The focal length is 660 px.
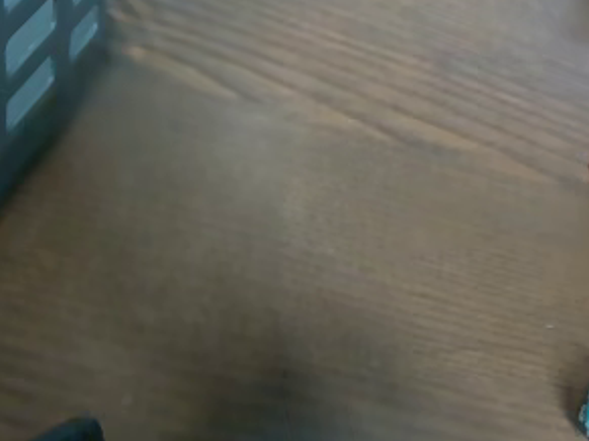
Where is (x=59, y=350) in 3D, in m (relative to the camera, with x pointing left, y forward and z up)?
(0.070, 0.216, -0.040)

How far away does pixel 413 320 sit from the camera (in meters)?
0.244

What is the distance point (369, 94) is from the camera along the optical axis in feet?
1.039

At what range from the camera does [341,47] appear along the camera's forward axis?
1.096ft

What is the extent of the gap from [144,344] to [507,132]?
0.201m

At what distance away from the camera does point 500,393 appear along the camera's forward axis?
231 mm

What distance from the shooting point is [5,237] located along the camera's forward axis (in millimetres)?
236

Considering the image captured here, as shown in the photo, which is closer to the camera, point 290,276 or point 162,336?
point 162,336

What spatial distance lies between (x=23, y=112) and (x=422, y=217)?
0.150 m

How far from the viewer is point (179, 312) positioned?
0.756 feet

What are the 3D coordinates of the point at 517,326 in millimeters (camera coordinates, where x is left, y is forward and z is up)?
(-88, 250, -42)

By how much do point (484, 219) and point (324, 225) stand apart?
0.073 meters

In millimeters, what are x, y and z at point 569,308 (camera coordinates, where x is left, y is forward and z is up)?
(-115, 260, -37)

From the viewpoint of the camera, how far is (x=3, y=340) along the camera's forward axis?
0.215 m

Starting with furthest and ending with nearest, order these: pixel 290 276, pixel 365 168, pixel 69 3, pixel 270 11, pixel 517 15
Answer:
pixel 517 15 > pixel 270 11 > pixel 365 168 > pixel 290 276 > pixel 69 3

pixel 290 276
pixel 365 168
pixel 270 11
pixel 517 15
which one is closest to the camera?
pixel 290 276

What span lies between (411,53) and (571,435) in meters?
0.208

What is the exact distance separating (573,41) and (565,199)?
139 millimetres

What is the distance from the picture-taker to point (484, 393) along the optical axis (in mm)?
230

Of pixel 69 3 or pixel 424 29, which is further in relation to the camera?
pixel 424 29

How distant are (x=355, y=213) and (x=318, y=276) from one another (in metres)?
0.036

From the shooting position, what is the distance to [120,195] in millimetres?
255

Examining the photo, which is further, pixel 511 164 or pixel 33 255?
pixel 511 164
